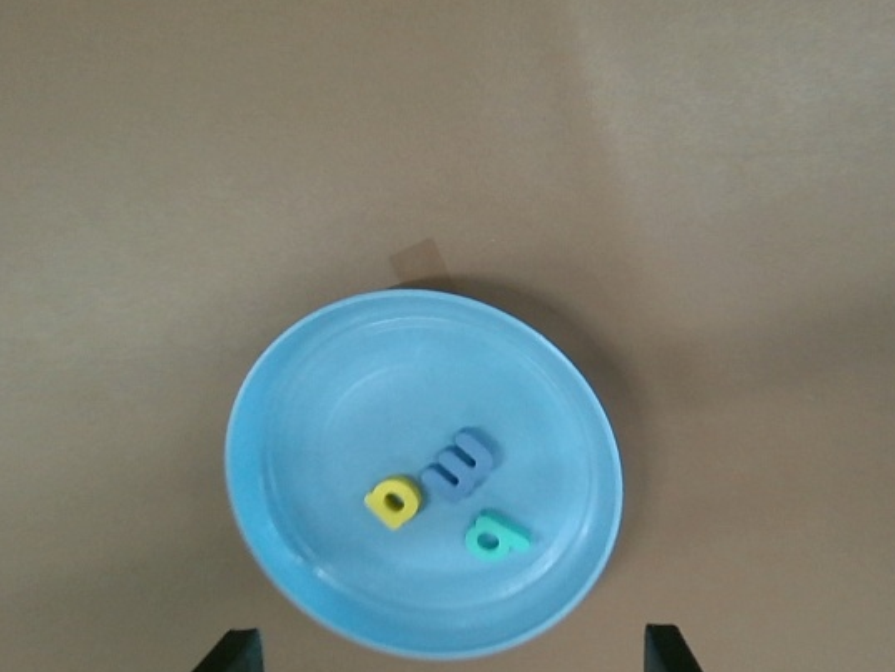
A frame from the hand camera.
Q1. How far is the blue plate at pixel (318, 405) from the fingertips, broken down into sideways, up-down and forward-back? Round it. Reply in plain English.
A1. Travel 3 in to the left, 2 in up and 7 in forward.

